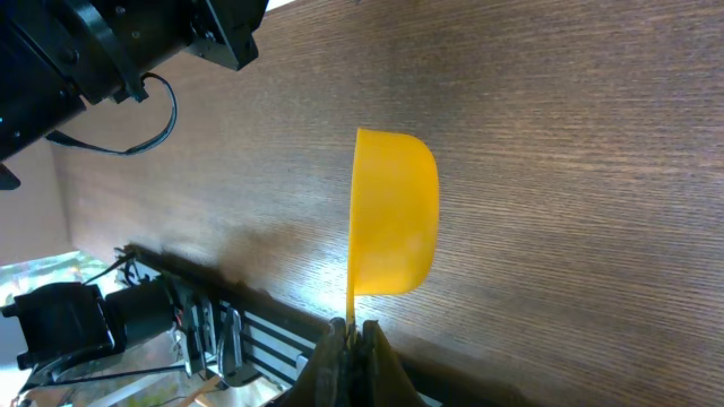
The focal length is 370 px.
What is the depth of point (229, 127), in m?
0.351
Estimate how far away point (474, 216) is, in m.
0.212
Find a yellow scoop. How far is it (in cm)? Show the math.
Pixel: (396, 190)
Edge pixels: (389, 293), (398, 134)
Size in the image = √((398 − 389)² + (293 − 134)²) = 159 px
Physical size ≈ 4.6 cm
Distance = focal length × physical size / size in the image = 370 × 4.6 / 159 = 10.7 cm
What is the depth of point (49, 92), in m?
0.137
